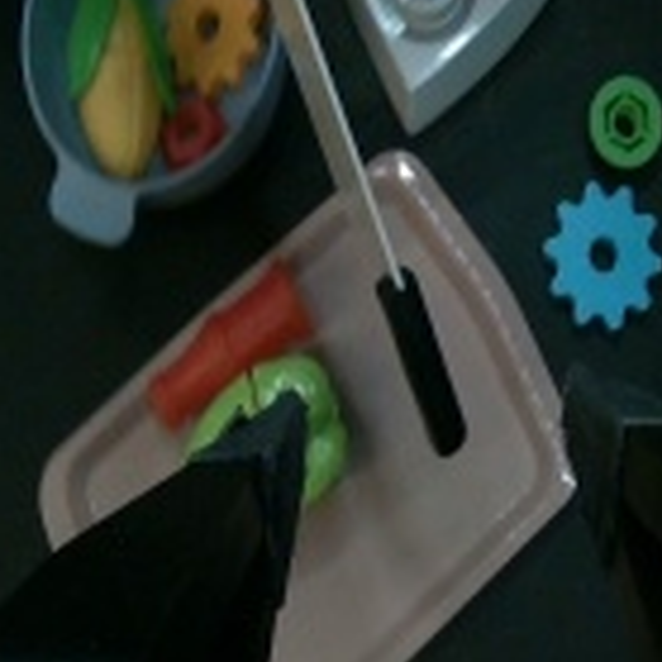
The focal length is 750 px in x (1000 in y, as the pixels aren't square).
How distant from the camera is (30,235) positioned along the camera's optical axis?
375mm

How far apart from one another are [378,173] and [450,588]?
0.475 ft

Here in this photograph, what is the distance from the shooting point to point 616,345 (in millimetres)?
328

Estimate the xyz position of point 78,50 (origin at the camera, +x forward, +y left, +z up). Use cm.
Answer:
(34.5, 11.3, 9.5)

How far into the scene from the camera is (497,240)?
34.3 cm

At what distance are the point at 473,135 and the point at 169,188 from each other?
0.465 ft

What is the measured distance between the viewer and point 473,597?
329mm

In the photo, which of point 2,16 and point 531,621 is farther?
point 2,16

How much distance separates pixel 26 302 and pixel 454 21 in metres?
0.225

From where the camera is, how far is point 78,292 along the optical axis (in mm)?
367

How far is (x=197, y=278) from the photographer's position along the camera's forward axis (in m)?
0.361

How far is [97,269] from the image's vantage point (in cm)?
36.8

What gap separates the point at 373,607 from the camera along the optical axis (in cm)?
33.2

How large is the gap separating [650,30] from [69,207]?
10.88 inches

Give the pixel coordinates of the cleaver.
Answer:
(340,126)

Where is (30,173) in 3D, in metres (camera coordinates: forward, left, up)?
(0.381, 0.147, 0.058)
